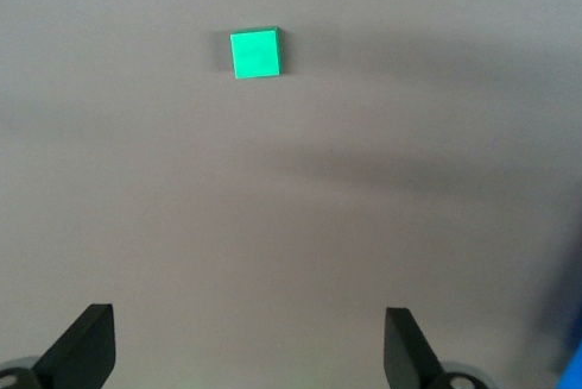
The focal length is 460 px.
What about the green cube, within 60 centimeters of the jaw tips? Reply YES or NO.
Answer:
YES.
